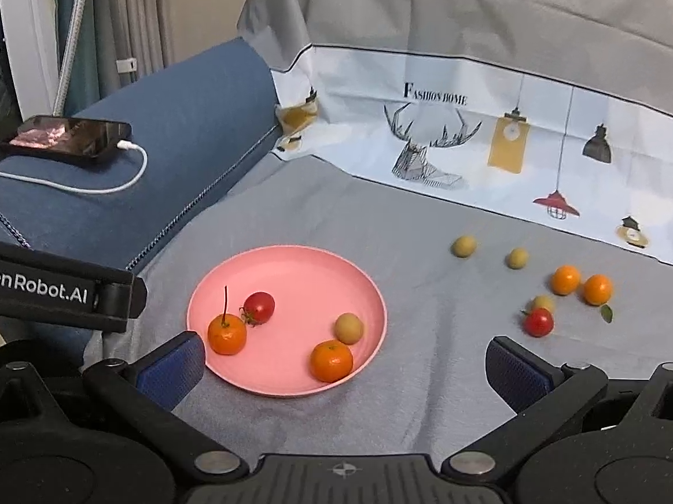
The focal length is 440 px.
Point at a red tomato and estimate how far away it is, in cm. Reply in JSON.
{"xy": [258, 306], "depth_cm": 42.7}
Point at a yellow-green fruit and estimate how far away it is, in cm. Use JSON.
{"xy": [347, 328], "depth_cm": 42.2}
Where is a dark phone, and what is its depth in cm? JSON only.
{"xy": [65, 135], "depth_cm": 40.0}
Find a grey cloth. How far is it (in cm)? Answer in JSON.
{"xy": [409, 397], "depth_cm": 38.0}
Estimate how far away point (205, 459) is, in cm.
5.7
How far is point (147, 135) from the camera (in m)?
0.473
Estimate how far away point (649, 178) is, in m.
0.648
